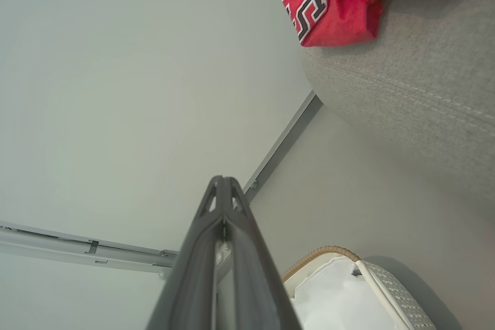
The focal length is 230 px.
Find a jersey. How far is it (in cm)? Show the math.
Location: (327, 20)
Edge pixels: (293, 23), (378, 23)
Size in the image = 378 − 293 = 85 px
Real size ≈ 8.1 cm
Depth = focal length × real size ÷ size in the image = 230 × 8.1 ÷ 85 = 21.9 cm
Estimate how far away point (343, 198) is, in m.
0.539
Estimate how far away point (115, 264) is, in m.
0.737
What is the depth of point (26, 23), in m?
0.447
